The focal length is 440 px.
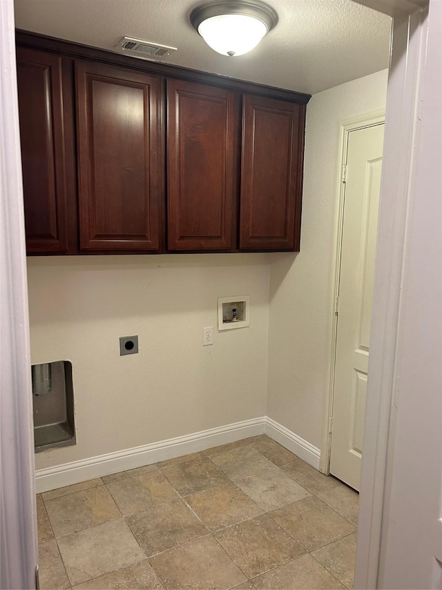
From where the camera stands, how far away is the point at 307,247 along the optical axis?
2.83 metres

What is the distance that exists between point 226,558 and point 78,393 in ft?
4.00

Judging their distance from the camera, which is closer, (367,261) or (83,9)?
(83,9)

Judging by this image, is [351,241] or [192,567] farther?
[351,241]

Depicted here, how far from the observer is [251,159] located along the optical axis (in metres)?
2.58

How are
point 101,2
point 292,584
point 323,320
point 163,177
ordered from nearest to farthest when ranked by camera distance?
1. point 101,2
2. point 292,584
3. point 163,177
4. point 323,320

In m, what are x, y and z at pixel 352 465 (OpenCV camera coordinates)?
(0.79, 1.02, 2.62)

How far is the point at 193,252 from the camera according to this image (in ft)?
8.18

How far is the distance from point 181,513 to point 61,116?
6.93 feet

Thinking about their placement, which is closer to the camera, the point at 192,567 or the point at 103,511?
the point at 192,567

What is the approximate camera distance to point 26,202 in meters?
2.01

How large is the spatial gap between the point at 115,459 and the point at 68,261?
1277mm

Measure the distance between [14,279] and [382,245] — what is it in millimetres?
786

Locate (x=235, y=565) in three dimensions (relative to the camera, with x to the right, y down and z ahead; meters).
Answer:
(0.07, 1.25, 2.02)

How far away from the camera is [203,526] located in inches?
89.7

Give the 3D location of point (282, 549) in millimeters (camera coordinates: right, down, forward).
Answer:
(297, 1236, 2125)

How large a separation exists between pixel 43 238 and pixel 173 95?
3.29 ft

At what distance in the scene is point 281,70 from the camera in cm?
230

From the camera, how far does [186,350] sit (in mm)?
2928

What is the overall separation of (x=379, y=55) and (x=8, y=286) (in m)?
2.10

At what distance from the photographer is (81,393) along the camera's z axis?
2.61 m

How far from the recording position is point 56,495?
99.4 inches

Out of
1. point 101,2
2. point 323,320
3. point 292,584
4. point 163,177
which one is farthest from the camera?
point 323,320
